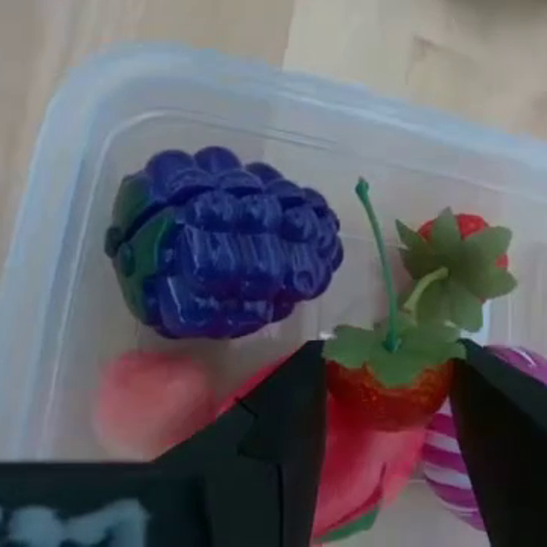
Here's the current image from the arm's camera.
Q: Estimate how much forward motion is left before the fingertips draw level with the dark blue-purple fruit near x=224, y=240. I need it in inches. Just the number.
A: 0.4
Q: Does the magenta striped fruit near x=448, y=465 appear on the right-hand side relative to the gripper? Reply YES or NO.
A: YES
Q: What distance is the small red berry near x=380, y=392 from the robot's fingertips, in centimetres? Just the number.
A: 1.7
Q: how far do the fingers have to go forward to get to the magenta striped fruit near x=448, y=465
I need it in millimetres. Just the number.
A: 12
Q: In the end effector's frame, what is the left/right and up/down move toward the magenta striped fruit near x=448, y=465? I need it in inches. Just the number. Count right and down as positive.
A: +0.8, +1.6
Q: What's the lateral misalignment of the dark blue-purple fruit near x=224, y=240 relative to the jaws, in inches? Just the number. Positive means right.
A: -1.4
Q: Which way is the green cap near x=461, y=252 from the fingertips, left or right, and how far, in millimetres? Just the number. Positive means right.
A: +26
